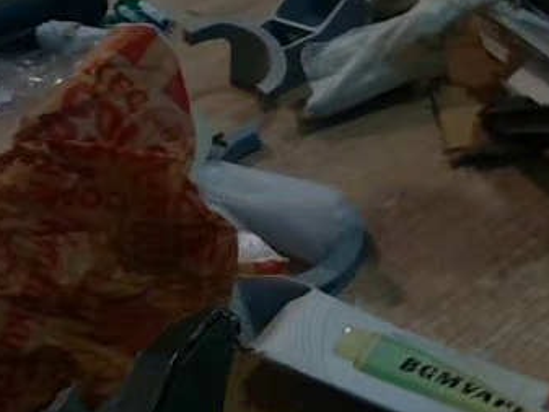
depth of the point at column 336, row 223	10.2 in
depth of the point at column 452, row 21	12.7 in
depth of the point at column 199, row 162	11.6 in
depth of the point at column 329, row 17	15.5 in
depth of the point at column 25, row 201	8.6 in
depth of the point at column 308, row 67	14.2 in
